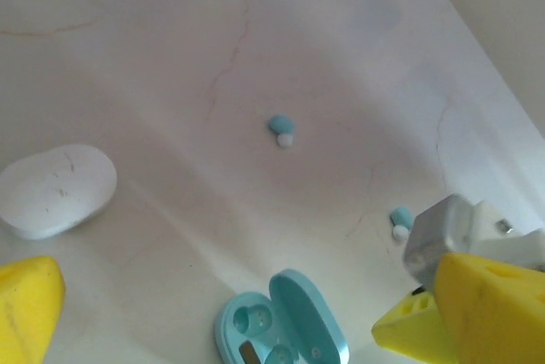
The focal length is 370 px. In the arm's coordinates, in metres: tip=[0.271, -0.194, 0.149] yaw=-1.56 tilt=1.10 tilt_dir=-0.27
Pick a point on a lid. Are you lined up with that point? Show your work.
Lid: pixel (311, 328)
Going straight down, the gripper lands at: (123, 328)
Offset right in the picture ~ 0.092 m
Offset up in the picture ~ 0.001 m
Picture right, in the arm's axes = (cos(yaw), sin(yaw)) = (cos(-1.56), sin(-1.56)) = (0.011, -1.000)
Picture up, in the arm's axes = (-sin(yaw), cos(yaw)) = (1.000, 0.011)
Move = offset right * picture right + offset up * picture up = 0.092 * (0.011, -1.000) + 0.001 * (1.000, 0.011) = (0.002, -0.092) m
New position = tip + move = (0.271, -0.194) + (0.002, -0.092) = (0.273, -0.286) m
Length of the move = sqrt(0.002**2 + (-0.092)**2) = 0.092 m
Lined up (within 0.02 m)? 0.092 >= 0.02, so no
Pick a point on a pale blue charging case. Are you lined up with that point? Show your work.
Pale blue charging case: pixel (292, 325)
Going straight down, the gripper lands at: (123, 328)
Offset right in the picture ~ 0.090 m
Offset up in the picture ~ 0.004 m
Picture right, in the arm's axes = (cos(yaw), sin(yaw)) = (cos(-1.56), sin(-1.56)) = (0.011, -1.000)
Picture up, in the arm's axes = (-sin(yaw), cos(yaw)) = (1.000, 0.011)
Move = offset right * picture right + offset up * picture up = 0.090 * (0.011, -1.000) + 0.004 * (1.000, 0.011) = (0.005, -0.090) m
New position = tip + move = (0.271, -0.194) + (0.005, -0.090) = (0.276, -0.284) m
Length of the move = sqrt(0.005**2 + (-0.090)**2) = 0.090 m
Lined up (within 0.02 m)? 0.090 >= 0.02, so no
